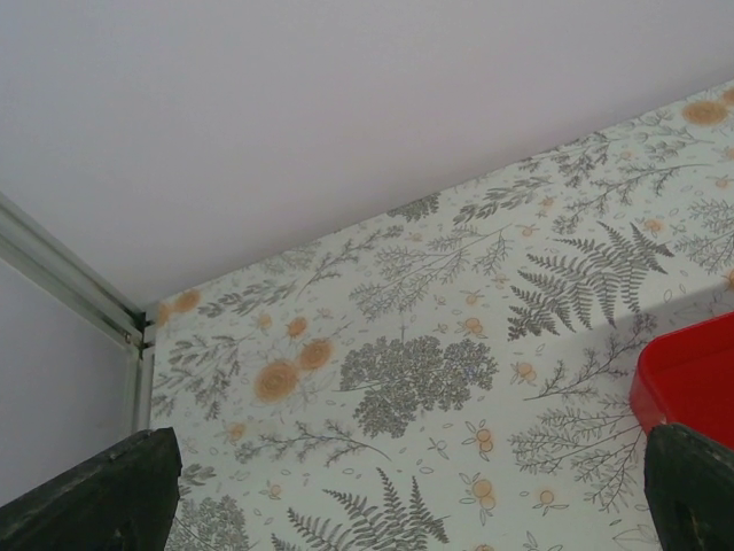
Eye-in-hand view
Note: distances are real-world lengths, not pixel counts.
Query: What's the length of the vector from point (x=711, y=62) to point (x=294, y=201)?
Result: 45.6 centimeters
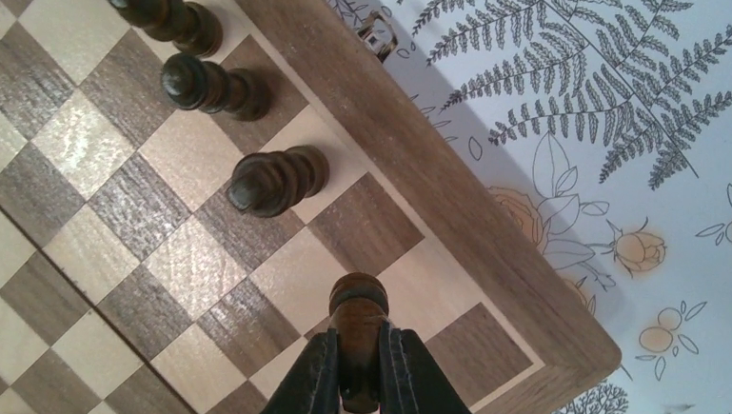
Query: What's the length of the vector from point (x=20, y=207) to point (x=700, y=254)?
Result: 26.6 centimeters
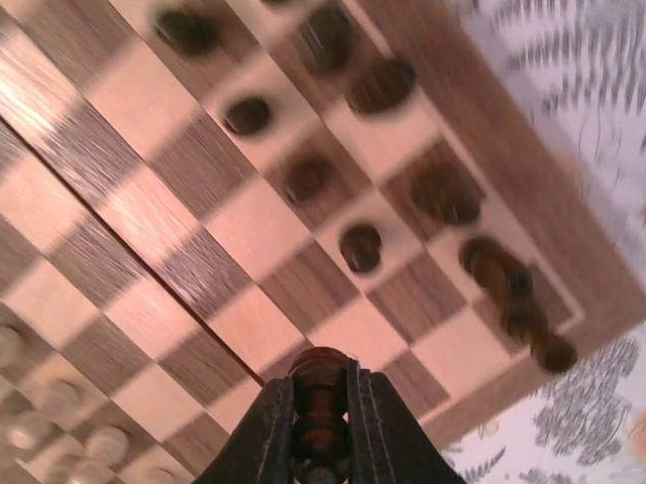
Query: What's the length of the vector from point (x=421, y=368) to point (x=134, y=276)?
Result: 12.3 centimeters
